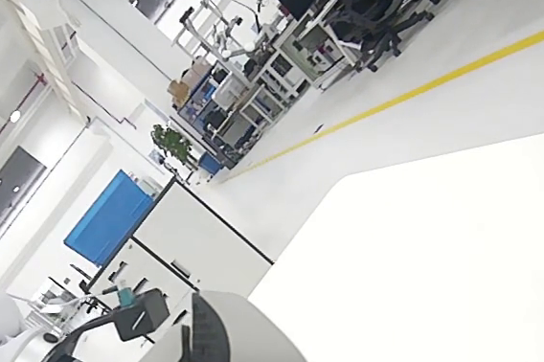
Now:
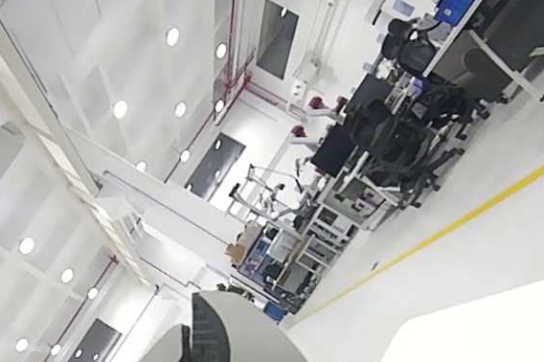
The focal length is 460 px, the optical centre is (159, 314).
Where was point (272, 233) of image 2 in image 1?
[220, 75]
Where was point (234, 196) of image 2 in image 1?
[185, 23]
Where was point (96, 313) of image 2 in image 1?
[18, 140]
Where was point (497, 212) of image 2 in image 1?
[444, 90]
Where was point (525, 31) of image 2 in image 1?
out of view
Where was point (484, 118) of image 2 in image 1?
out of view
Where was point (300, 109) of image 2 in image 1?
out of view
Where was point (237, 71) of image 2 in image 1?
out of view
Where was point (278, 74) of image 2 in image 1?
out of view
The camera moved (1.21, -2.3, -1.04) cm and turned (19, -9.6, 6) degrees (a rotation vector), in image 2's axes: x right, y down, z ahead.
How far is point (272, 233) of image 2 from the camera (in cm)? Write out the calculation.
Same point in image 1: (220, 75)
Lens distortion: small
With the camera's turn undone = (220, 75) rotated by (-19, 9.6, -6) degrees = (274, 233)
Parallax in x = 274 - 272 = 2 px, too small to triangulate
Estimated depth: about 620.2 cm
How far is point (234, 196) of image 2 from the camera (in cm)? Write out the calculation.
Same point in image 1: (185, 23)
Lens distortion: small
With the camera's turn undone = (185, 23) rotated by (-19, 9.6, -6) degrees = (236, 197)
Parallax in x = 236 - 234 = 2 px, too small to triangulate
Estimated depth: about 628.4 cm
